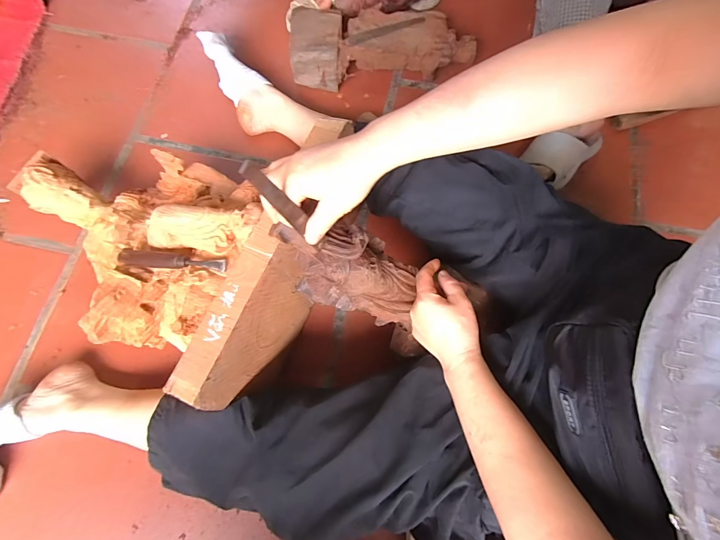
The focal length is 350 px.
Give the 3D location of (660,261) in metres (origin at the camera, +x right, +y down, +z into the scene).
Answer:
(0.288, -0.008, 0.336)

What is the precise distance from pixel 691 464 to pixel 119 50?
113.2 cm

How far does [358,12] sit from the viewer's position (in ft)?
2.523

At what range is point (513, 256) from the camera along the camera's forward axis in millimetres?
447

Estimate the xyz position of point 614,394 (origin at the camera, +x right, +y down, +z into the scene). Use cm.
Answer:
(19.8, 9.6, 27.2)

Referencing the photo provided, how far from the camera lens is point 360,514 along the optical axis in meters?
0.369

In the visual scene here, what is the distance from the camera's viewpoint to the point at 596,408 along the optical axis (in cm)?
29.0

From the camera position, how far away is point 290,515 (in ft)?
1.276

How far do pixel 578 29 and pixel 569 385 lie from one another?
297 millimetres

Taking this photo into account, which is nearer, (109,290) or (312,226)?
(312,226)

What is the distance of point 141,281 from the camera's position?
492 mm

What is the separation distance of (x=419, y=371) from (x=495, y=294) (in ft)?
0.522

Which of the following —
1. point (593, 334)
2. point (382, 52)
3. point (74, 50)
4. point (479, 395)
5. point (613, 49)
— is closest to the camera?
point (613, 49)

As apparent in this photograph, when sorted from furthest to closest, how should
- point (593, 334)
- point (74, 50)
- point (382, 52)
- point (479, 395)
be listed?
1. point (74, 50)
2. point (382, 52)
3. point (479, 395)
4. point (593, 334)

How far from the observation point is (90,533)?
0.519 metres

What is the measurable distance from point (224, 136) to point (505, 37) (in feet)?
2.404

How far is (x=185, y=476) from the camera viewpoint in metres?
0.465

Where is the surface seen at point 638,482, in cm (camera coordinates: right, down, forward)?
(21.4, 16.2, 26.9)

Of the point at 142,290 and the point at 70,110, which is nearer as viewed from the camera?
the point at 142,290

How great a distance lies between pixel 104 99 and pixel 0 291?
1.440ft

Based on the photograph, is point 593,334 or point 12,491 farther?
point 12,491

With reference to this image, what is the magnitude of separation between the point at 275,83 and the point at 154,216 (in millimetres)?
448

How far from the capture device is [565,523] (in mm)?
277
